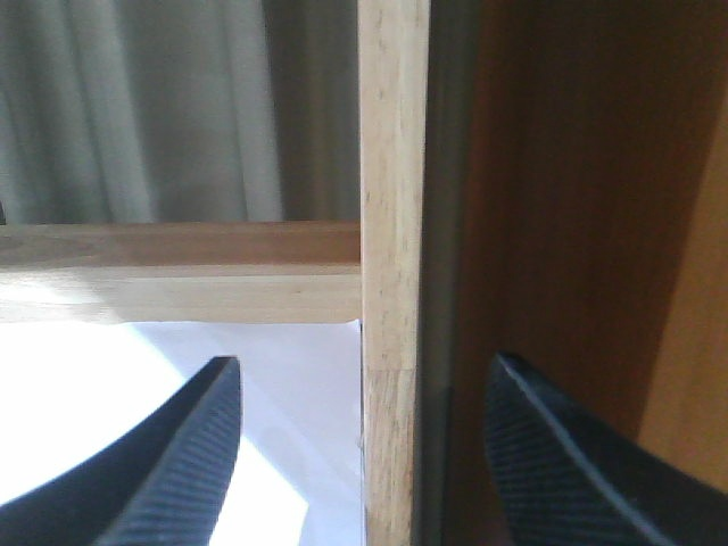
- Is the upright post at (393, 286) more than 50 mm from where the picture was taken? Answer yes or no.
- Yes
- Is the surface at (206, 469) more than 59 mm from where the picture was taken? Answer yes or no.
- Yes
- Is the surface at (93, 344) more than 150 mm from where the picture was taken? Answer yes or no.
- Yes
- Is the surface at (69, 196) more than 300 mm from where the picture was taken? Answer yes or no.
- Yes
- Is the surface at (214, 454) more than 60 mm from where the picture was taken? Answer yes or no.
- Yes
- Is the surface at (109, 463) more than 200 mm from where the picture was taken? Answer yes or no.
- No
